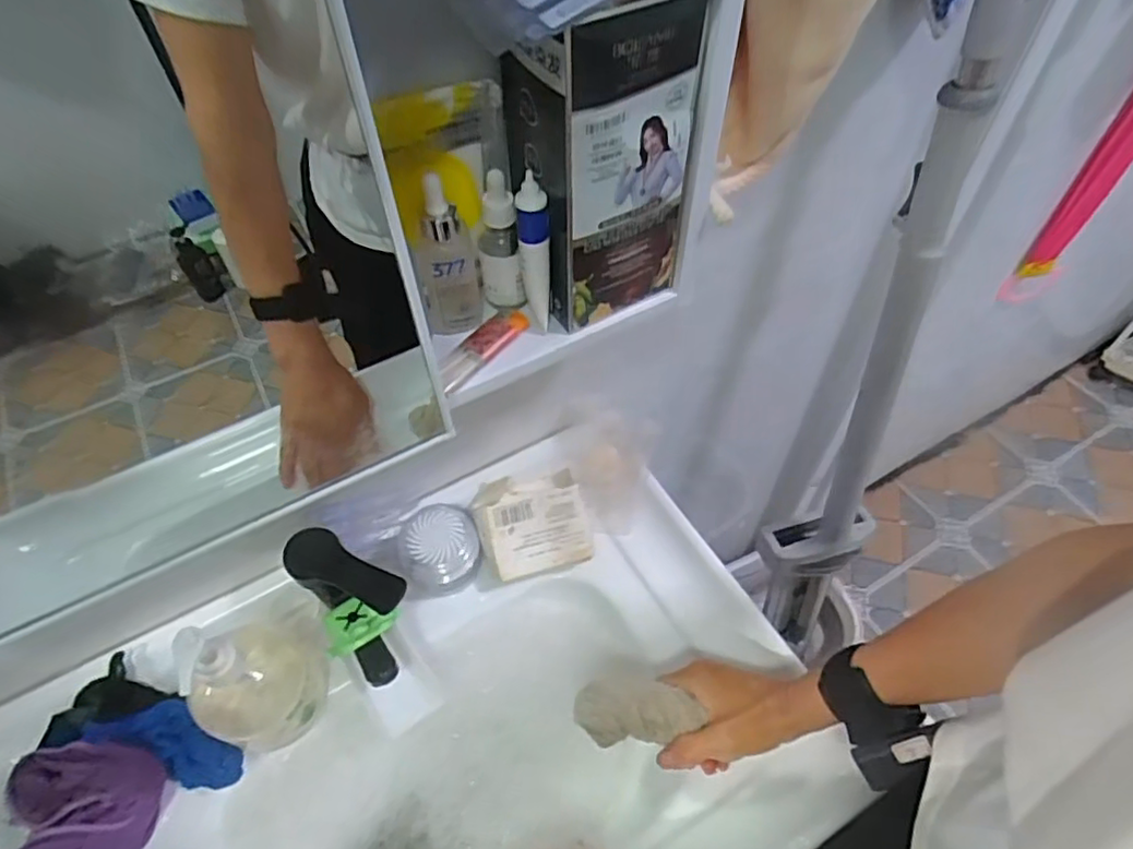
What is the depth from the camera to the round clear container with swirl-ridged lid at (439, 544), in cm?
60.6
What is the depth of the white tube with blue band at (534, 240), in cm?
41.9
